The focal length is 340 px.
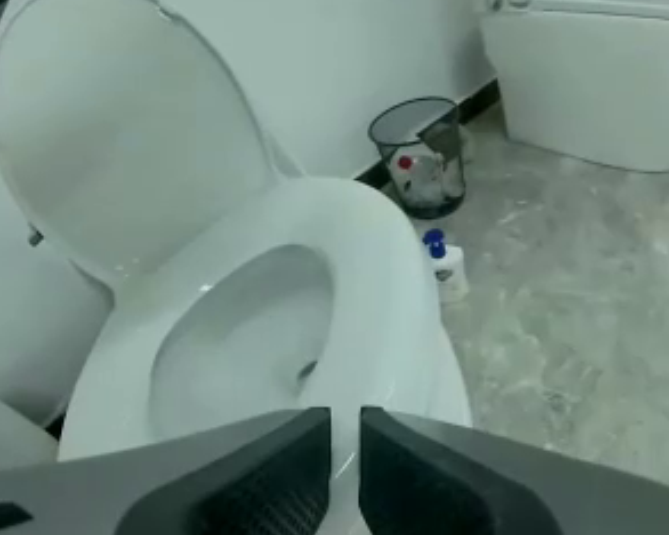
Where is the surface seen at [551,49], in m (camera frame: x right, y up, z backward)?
(0.529, 0.526, -0.661)

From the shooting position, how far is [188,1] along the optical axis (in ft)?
1.891

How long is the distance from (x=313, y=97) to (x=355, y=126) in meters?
0.160

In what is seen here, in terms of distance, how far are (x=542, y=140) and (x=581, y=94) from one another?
21.0cm

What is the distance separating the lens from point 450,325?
71.0cm

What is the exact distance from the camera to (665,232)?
607 millimetres

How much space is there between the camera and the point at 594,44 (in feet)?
1.872

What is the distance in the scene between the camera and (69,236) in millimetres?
432

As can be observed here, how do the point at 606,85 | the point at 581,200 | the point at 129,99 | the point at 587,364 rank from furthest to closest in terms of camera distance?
the point at 581,200 > the point at 606,85 > the point at 587,364 > the point at 129,99

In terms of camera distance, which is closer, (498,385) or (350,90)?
(498,385)

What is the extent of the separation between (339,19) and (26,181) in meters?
0.771

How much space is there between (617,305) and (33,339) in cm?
132.6

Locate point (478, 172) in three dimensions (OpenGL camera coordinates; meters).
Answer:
(0.433, 0.283, -0.967)

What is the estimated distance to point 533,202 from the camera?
82.0 cm

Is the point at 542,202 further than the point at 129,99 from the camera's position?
Yes

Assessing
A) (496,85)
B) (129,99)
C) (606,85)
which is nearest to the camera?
(129,99)

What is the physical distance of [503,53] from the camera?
0.775m

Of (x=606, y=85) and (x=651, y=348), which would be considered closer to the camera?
(x=651, y=348)

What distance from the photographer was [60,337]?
2.438 feet

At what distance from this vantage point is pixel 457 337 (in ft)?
2.263

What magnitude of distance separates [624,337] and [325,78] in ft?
2.949

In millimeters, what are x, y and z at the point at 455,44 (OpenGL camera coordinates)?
(394, 725, -961)

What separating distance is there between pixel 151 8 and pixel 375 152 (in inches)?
29.87
